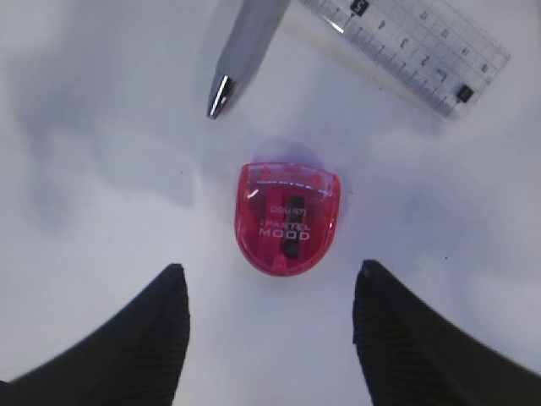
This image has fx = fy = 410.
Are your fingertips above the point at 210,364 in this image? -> yes
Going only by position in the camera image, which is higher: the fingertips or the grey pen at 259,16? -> the grey pen at 259,16
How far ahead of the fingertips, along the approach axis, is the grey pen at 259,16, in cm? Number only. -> 4.9
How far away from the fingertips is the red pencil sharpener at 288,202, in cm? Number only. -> 3.2
